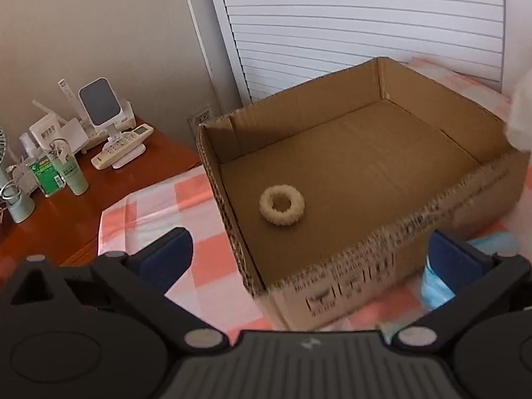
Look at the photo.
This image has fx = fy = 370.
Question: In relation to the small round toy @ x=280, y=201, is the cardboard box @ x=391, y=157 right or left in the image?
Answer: Right

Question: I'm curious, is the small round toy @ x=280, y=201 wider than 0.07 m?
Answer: No

